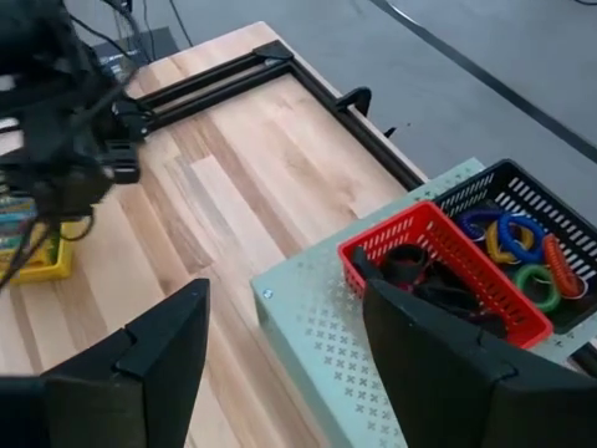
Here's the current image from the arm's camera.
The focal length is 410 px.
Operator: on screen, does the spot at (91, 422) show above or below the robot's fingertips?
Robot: below
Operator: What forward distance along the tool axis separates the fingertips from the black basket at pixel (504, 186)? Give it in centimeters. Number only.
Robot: 32.4
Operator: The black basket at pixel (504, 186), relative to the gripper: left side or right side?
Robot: right
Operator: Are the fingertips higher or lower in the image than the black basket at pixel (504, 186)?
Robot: lower
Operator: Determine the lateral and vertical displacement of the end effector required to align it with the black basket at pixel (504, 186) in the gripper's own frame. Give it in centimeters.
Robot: right: 26.3, down: 5.5
